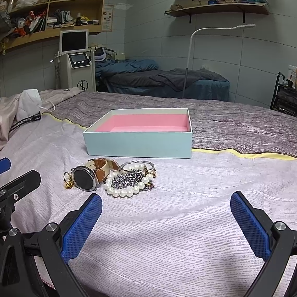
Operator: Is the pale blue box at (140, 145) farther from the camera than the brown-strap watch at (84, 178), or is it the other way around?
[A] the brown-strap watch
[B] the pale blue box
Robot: B
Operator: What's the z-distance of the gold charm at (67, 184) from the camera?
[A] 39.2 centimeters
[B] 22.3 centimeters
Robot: B
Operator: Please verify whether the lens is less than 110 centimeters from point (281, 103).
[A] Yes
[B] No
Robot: A
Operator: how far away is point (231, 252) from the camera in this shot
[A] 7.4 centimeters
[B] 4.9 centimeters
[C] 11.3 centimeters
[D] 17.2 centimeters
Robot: C
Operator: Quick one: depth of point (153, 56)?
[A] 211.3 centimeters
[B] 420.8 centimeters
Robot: A
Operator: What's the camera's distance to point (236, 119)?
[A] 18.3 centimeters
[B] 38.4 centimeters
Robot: B
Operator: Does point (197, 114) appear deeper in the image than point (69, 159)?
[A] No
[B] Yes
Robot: B
